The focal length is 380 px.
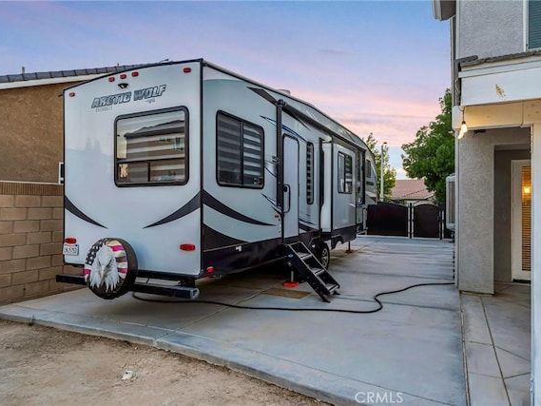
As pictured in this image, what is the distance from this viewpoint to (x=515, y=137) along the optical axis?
549 centimetres

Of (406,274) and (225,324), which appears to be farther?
(406,274)

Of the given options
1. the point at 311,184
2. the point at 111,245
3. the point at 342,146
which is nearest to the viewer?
the point at 111,245

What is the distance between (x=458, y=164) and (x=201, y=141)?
414 centimetres

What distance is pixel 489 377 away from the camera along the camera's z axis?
10.1ft

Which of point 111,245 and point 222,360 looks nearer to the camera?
point 222,360

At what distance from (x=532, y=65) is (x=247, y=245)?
3.56m

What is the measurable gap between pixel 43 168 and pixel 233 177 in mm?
5591

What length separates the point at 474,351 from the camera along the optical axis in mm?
3628

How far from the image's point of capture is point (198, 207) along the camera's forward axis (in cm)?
414

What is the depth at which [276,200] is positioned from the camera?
225 inches

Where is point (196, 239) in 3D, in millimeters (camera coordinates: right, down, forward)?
(-796, 389, 4143)

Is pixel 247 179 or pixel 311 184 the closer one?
pixel 247 179

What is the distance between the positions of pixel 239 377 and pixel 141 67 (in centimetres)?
354

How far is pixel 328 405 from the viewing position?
9.55 ft

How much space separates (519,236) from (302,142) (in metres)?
4.09

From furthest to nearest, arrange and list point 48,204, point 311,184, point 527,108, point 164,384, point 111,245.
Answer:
point 311,184, point 48,204, point 111,245, point 164,384, point 527,108

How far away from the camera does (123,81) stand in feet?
15.4

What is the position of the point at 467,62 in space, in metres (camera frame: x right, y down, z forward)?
(1.44, -1.03, 2.75)

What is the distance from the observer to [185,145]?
419 centimetres

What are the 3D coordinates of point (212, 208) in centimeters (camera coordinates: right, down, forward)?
(-65, 6, 431)

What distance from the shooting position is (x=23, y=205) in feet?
18.4

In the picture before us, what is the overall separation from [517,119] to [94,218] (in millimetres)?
4638
